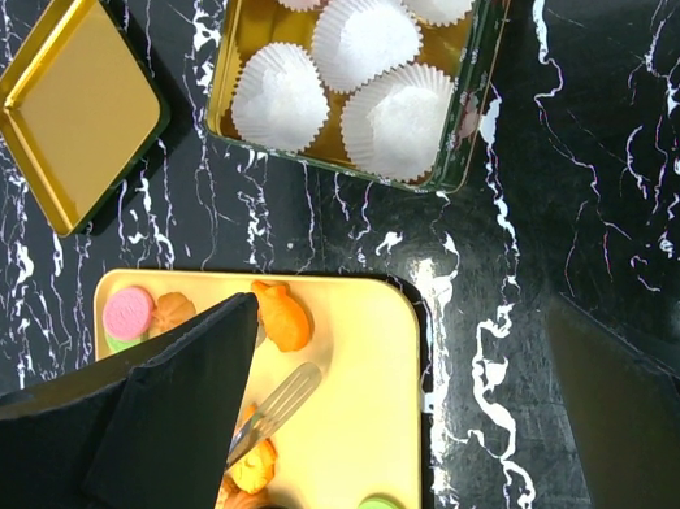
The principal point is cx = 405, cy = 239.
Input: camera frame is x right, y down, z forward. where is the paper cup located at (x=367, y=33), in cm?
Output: (-2.4, -12.7, 31.1)
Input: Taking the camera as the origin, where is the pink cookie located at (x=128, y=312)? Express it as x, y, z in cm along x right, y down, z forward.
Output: (-23.4, 6.2, 42.6)
